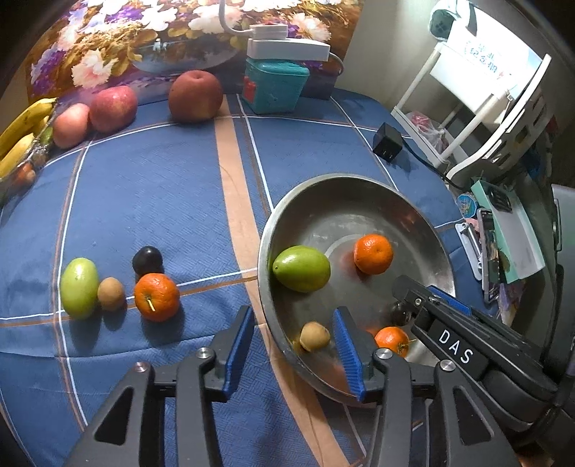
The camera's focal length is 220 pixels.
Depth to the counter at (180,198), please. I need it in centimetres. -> 19.3 cm, roughly.
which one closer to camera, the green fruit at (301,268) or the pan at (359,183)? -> The green fruit is closer.
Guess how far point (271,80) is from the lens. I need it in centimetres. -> That's 22.9 cm.
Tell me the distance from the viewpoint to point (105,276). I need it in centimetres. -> That's 14.3 cm.
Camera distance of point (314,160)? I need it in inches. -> Depth: 10.5 in.
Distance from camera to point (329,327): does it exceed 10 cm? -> Yes.
